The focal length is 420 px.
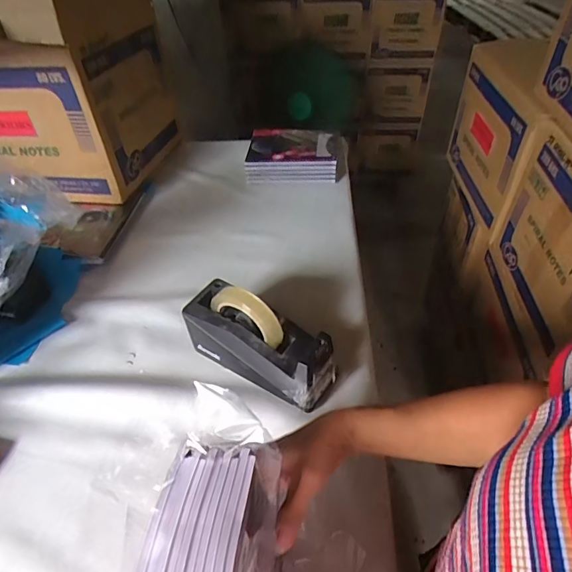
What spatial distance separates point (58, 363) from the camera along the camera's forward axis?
2.035 ft

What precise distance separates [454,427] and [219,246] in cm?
54.2

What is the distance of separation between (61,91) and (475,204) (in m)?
0.908

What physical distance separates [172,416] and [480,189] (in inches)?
34.15

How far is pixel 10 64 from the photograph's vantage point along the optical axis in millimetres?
726

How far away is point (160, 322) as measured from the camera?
26.07 inches

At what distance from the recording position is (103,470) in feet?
1.668

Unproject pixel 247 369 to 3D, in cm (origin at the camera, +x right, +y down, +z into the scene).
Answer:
(-5.0, 10.9, 55.5)

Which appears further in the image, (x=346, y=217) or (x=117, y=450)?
(x=346, y=217)

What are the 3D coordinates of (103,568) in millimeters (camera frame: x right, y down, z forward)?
(-188, 291, 436)

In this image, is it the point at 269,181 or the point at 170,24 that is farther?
the point at 170,24

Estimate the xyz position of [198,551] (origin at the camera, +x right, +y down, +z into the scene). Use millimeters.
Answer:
(-55, 168, 269)

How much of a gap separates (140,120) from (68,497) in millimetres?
717

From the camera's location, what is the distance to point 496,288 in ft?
3.138

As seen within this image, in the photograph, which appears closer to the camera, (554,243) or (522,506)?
(522,506)

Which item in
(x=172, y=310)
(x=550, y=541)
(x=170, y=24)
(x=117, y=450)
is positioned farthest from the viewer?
(x=170, y=24)

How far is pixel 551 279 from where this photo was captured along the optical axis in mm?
701

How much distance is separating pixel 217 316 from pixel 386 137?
1.864m

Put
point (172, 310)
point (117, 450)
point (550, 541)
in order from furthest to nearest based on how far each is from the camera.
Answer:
point (172, 310), point (117, 450), point (550, 541)

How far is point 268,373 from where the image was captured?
534mm

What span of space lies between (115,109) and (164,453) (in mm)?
653

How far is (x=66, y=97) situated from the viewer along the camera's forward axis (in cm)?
73.3

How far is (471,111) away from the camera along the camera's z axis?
1032 mm
